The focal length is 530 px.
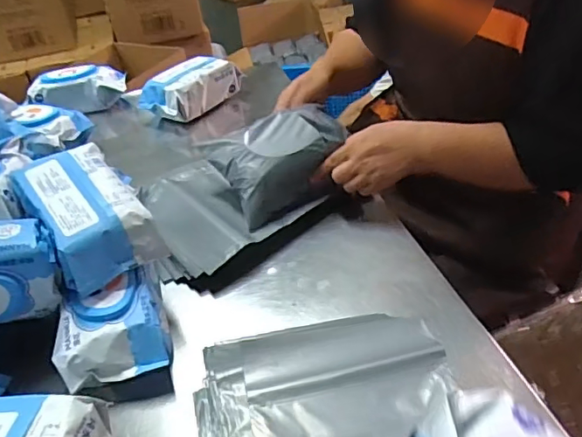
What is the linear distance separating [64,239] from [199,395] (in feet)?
0.68

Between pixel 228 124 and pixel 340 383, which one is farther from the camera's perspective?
pixel 228 124

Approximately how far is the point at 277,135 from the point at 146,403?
0.37m

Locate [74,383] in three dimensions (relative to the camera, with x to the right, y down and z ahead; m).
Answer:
(-0.213, 0.162, 0.524)

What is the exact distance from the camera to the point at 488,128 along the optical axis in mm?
646

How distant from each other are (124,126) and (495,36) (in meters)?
0.74

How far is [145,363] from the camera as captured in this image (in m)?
0.54

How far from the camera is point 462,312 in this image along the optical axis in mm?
574

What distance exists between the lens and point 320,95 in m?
0.78

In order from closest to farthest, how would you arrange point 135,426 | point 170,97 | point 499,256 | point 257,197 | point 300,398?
point 300,398, point 135,426, point 257,197, point 499,256, point 170,97

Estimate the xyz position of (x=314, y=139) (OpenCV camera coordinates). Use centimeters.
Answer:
(3.1, -10.4, 70.2)

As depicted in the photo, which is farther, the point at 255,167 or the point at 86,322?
the point at 255,167

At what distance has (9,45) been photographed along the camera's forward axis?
6.217 feet

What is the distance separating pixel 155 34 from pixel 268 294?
5.279 ft

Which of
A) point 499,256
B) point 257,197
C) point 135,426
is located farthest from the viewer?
point 499,256

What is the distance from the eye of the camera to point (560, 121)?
69.3 centimetres

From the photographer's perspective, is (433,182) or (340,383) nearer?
(340,383)

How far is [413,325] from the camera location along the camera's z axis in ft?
1.64

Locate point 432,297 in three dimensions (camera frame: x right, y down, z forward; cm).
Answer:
(15.8, 8.8, 59.4)

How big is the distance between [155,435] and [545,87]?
61.4cm

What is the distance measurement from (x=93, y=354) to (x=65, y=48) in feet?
5.89

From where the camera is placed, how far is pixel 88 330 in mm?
535

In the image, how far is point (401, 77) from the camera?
0.88 m
